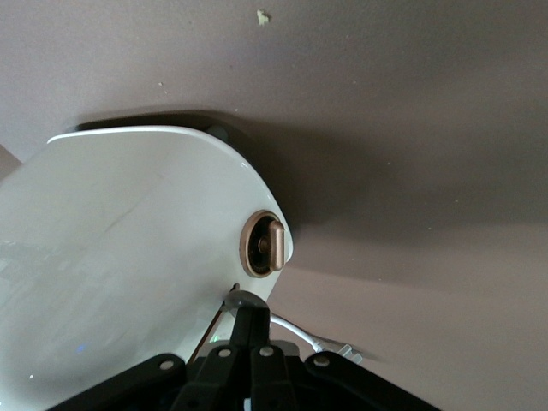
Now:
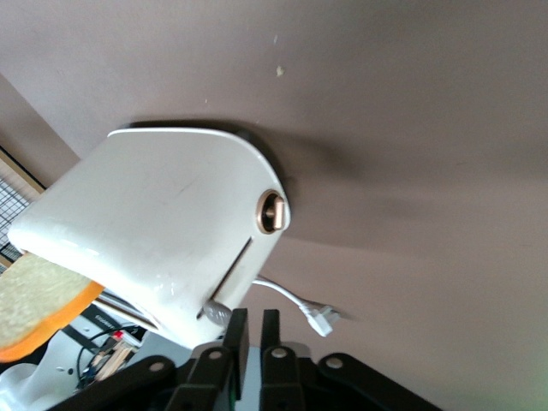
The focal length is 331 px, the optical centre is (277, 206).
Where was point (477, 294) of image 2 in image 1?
out of view
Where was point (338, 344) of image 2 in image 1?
hidden
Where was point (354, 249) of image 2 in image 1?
[386, 284]
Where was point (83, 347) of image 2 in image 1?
hidden
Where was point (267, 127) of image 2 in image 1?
[252, 116]
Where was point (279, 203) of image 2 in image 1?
[276, 231]
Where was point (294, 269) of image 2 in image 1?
[303, 303]
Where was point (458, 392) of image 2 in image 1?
out of view
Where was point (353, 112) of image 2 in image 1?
[390, 78]
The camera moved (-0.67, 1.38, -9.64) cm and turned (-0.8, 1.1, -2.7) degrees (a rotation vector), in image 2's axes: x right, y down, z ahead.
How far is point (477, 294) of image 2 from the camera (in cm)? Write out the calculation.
In image 1: out of view, so can't triangulate
Depth by eye ≈ 31.1 cm
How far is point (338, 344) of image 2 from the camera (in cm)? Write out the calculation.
In image 1: hidden, so can't triangulate
Depth by eye ≈ 58.0 cm
